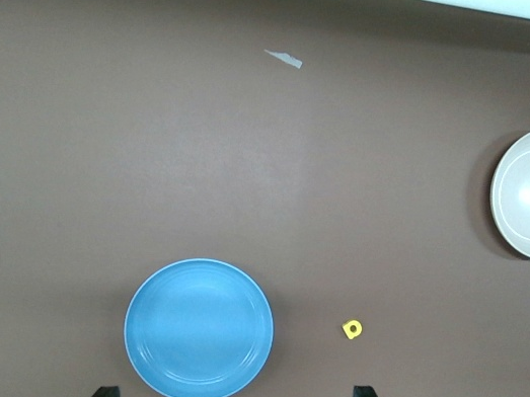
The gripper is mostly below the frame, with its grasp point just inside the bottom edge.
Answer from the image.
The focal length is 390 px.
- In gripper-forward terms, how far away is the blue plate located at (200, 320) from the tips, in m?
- 0.379m
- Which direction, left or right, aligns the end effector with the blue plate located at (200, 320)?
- left
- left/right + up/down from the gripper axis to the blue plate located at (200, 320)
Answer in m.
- left 0.078m; down 0.075m
